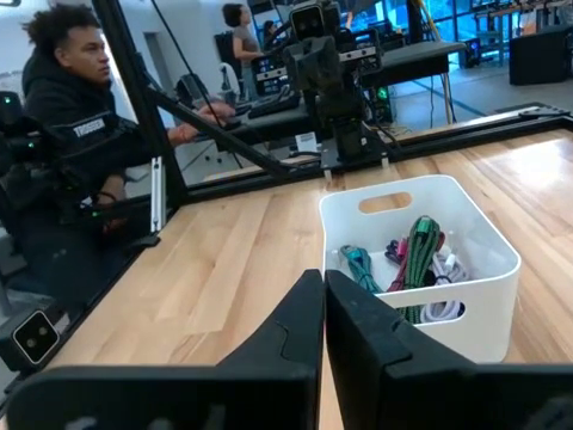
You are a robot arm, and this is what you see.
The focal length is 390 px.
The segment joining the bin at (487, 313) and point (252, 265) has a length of 299 mm.
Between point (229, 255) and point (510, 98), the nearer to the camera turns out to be point (229, 255).
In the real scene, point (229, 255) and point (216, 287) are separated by 78 mm, point to point.
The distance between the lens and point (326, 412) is 269 mm.
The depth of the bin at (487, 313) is 244 mm.
